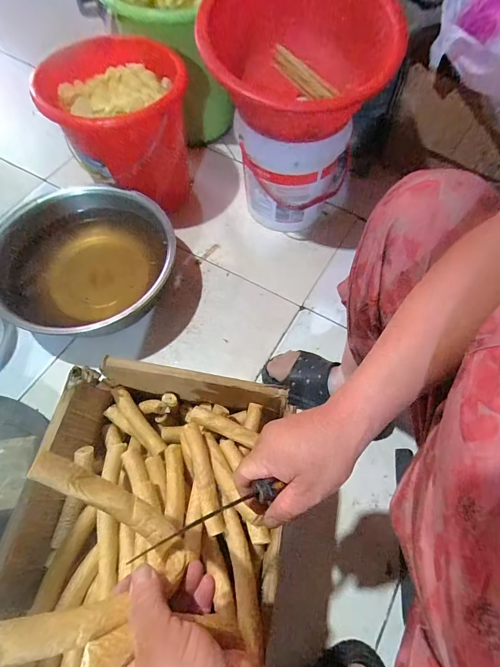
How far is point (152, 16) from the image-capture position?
768mm

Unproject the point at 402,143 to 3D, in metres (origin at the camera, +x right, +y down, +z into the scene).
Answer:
(0.412, -0.502, 0.929)

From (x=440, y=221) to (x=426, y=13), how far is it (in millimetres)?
845

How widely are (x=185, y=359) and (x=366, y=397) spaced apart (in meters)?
0.531

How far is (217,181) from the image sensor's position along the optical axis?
3.317 feet

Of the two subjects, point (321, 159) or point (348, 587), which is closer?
point (348, 587)

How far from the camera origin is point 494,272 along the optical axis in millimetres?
235

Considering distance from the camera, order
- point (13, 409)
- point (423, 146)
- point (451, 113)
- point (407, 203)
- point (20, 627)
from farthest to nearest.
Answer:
point (423, 146) → point (451, 113) → point (13, 409) → point (407, 203) → point (20, 627)

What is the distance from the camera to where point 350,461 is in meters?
0.257

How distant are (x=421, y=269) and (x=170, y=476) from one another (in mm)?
378

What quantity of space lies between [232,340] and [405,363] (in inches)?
20.43

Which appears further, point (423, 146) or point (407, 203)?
point (423, 146)

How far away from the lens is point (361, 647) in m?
0.479

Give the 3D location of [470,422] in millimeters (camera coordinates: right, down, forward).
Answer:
(125, 51, 179)

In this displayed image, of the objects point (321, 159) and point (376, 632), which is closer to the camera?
point (376, 632)

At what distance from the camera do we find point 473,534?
0.157m

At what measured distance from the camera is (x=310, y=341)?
746mm

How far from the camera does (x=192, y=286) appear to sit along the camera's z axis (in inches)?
32.54

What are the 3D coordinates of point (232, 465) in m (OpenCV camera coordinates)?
(-0.023, 0.175, 0.426)

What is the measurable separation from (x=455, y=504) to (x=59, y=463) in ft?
0.918

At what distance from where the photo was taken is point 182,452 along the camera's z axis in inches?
17.63

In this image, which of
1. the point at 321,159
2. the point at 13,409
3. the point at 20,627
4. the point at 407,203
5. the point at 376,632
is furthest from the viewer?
the point at 321,159

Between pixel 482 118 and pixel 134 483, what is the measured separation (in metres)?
1.066
